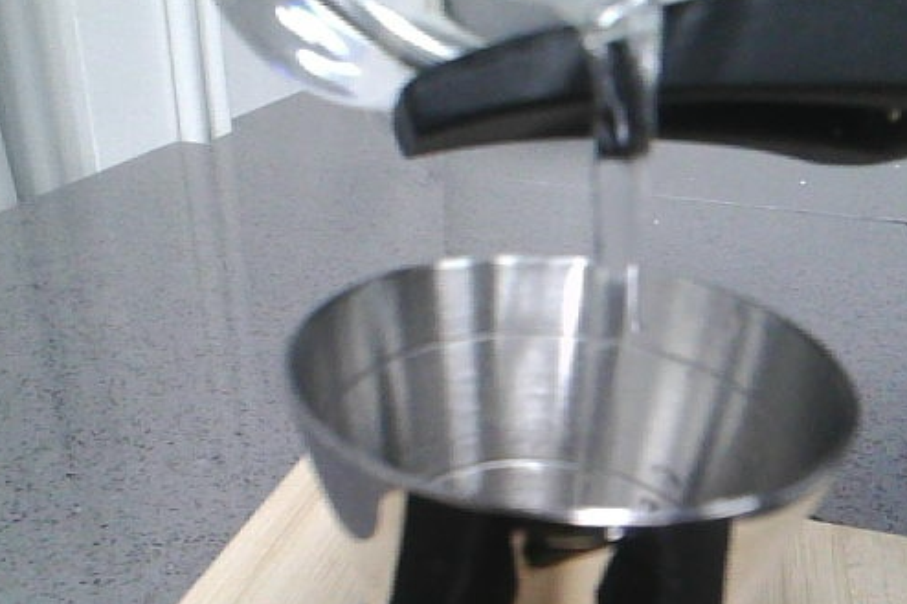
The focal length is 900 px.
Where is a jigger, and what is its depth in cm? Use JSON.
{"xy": [557, 443], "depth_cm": 13.4}
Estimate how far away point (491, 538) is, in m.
0.063
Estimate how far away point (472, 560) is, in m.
0.065
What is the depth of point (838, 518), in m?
0.358
